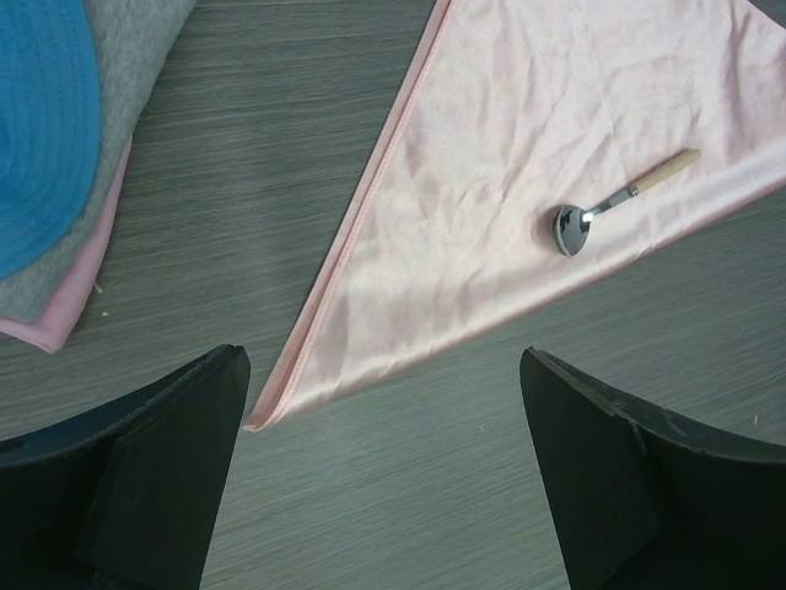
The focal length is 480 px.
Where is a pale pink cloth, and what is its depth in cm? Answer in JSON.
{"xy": [536, 105], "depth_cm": 36.3}
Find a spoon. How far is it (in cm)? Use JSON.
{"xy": [571, 221], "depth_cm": 37.3}
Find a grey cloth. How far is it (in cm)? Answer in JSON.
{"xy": [135, 31], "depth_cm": 24.1}
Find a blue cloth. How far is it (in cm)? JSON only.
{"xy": [50, 86], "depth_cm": 22.9}
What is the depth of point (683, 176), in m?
0.41
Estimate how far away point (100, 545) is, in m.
0.07
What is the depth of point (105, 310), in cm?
28.6
